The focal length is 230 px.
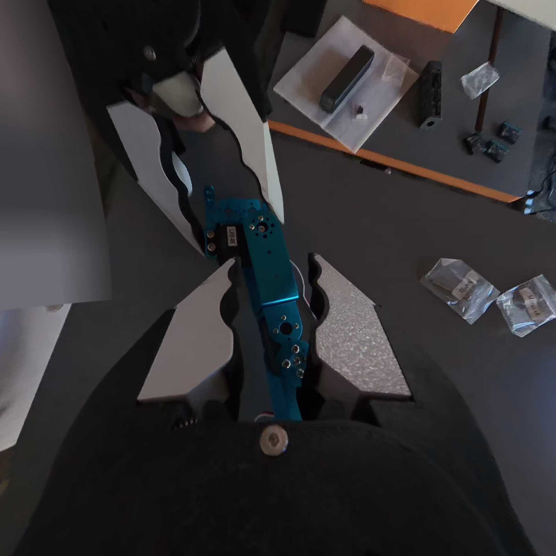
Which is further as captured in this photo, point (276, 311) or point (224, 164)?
point (224, 164)

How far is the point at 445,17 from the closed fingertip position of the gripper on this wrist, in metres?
0.982

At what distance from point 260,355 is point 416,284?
15.9cm

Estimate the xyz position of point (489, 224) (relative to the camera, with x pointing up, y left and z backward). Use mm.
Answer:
(53, -209, -231)

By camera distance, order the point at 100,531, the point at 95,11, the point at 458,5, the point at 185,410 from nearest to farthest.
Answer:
the point at 100,531
the point at 185,410
the point at 95,11
the point at 458,5

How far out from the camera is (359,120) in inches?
24.45

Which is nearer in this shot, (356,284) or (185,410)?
(185,410)

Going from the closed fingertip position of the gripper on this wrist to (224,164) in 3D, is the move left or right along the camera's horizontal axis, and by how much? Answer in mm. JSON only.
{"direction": "left", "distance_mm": 49}

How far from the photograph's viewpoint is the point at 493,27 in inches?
27.21

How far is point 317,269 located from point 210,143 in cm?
18.6

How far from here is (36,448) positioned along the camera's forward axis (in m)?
0.187

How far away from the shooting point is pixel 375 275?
21.9 cm

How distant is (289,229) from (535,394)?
0.271 meters

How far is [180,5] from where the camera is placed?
116mm

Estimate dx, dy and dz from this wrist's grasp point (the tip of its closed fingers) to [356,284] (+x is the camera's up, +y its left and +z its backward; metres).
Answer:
(-0.019, -0.074, -0.064)

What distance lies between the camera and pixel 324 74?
631mm

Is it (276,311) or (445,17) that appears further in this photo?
(445,17)

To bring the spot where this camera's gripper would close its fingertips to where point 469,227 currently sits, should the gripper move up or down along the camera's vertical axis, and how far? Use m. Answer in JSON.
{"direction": "up", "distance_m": 0.036}

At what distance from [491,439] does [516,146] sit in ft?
2.702

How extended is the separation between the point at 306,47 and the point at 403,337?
86.6cm

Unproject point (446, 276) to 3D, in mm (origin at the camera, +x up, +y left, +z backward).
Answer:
(2, -158, -218)

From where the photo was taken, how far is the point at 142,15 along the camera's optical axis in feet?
0.383

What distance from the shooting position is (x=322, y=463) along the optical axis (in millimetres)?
47

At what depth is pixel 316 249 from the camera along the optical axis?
0.219 m

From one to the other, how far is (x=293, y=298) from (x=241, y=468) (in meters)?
0.107

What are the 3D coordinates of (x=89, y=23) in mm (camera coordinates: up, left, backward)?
(129, 95, -118)

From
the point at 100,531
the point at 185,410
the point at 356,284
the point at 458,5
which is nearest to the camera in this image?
the point at 100,531
